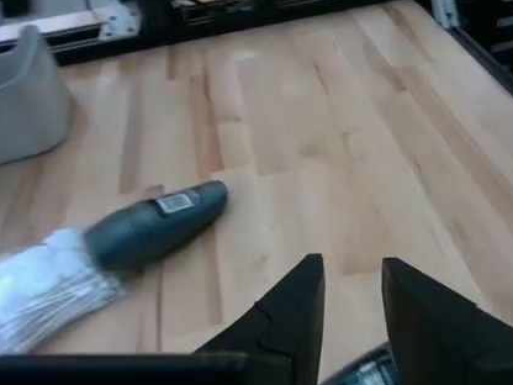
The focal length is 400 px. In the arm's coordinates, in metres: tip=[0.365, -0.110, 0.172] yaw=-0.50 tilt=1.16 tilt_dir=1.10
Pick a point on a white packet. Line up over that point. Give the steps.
White packet: at (21, 284)
Spot straight below the gripper: below the image
Gap right in the image ≈ -0.226 m
Gap up in the image ≈ 0.095 m
Image right, in the arm's axes = (cos(yaw), sin(yaw)) = (cos(-0.50), sin(-0.50)) = (0.878, -0.479)
Image up, in the arm's axes = (-sin(yaw), cos(yaw)) = (0.479, 0.878)
Move = gap right * image right + gap up * image up = -0.226 * (0.878, -0.479) + 0.095 * (0.479, 0.878) = (-0.153, 0.192) m
Goal = tip + move = (0.365, -0.110) + (-0.153, 0.192) = (0.212, 0.082) m
Distance to move = sqrt((-0.153)^2 + 0.192^2) = 0.246 m
Lined up before the move (within 0.02 m)? 0.246 >= 0.02, so no
